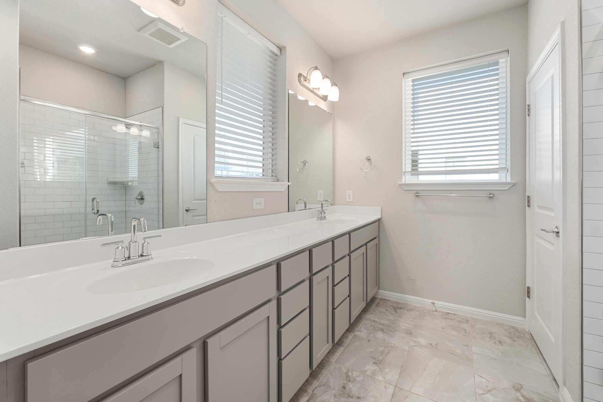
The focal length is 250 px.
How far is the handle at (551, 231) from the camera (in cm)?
155.9
